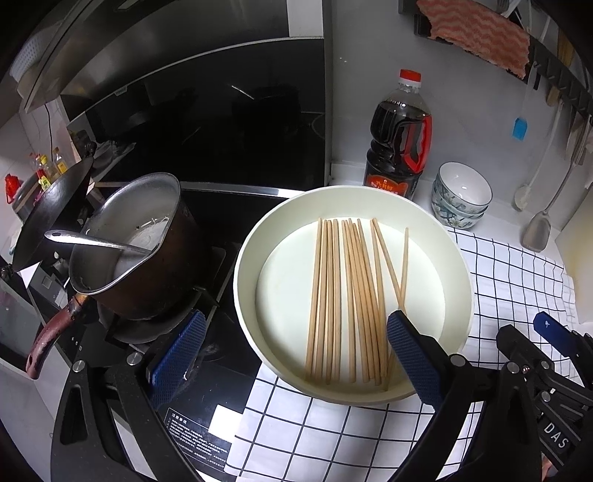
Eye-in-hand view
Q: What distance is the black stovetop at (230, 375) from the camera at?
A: Approx. 0.242 m.
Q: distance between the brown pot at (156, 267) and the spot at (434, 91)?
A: Approx. 0.486 m.
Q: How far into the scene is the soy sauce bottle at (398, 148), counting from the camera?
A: Approx. 0.295 m.
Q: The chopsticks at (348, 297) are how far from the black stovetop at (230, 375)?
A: Approx. 0.180 m.
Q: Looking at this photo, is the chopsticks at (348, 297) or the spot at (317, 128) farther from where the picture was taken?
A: The spot at (317, 128).
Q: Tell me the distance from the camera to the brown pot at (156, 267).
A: Approx. 0.196 m.
